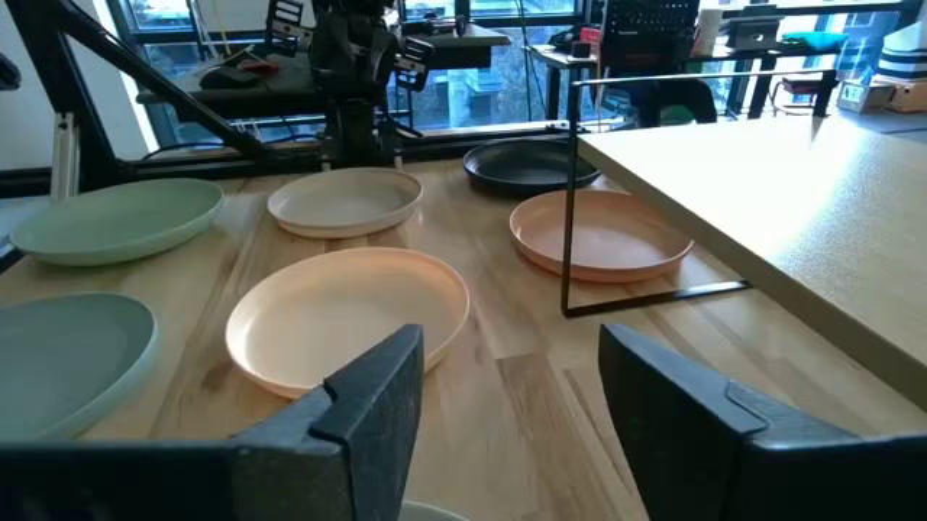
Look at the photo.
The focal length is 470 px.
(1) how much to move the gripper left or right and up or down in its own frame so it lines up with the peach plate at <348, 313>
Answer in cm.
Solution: left 11.7 cm; down 12.6 cm
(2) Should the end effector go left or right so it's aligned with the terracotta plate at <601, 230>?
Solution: right
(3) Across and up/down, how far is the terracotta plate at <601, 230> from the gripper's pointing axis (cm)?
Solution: right 13.1 cm; down 9.6 cm
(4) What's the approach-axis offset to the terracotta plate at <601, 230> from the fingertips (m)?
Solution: around 0.404 m
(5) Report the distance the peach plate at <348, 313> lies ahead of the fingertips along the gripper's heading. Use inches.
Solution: around 10.2 in
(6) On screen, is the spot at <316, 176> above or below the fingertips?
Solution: above
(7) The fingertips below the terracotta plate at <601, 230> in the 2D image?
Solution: yes
